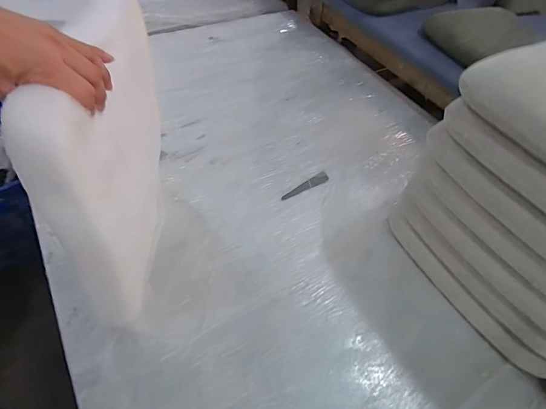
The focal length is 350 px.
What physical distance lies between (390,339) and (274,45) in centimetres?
113.8

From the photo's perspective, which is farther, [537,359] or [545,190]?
[537,359]

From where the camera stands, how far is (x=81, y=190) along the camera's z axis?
372 mm

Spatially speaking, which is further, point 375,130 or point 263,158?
point 375,130

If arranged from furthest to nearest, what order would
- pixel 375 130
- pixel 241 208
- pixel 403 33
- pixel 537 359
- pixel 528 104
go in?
pixel 403 33 > pixel 375 130 > pixel 241 208 > pixel 537 359 > pixel 528 104

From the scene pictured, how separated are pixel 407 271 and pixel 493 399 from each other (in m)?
0.270

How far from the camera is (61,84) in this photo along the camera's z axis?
0.358m

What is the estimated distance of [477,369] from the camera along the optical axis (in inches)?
25.92

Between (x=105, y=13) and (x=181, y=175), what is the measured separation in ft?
1.580

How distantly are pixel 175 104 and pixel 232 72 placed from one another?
0.262m

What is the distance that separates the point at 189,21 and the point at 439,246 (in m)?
1.323

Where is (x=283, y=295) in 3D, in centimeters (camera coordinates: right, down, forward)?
(2.3, 19.4, 73.6)

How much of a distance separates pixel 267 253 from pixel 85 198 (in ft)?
1.564

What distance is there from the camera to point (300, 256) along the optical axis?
79.9 centimetres

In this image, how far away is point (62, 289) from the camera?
28.27 inches

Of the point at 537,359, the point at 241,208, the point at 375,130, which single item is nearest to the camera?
the point at 537,359

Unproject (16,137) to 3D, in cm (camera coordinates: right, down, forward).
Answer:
(-25.3, -6.7, 34.2)

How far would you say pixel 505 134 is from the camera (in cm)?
49.8

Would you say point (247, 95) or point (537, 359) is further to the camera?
point (247, 95)

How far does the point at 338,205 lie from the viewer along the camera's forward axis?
0.898m

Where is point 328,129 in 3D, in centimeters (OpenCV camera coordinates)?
(17.4, -23.5, 108.5)

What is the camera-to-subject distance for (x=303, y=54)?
4.354ft

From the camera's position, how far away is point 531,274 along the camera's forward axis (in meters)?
0.550
